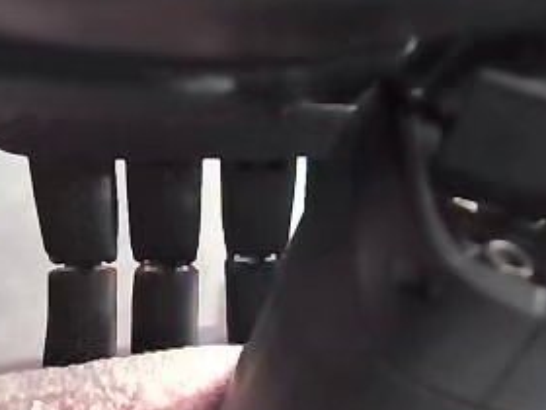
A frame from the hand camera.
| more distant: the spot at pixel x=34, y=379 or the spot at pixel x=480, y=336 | The spot at pixel x=34, y=379. |
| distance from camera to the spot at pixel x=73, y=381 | 10.2 cm. |
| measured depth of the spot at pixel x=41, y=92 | 6.2 cm. |
